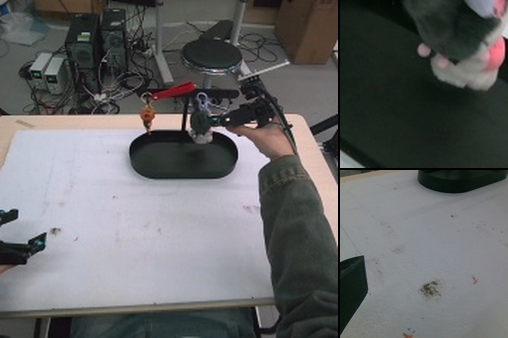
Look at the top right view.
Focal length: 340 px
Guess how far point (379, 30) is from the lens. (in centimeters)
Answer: 33.4
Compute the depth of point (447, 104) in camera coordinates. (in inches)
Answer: 11.9
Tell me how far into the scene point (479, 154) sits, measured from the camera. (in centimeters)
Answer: 28.4
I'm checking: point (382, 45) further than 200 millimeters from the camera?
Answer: Yes
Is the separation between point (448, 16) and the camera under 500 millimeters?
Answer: Yes
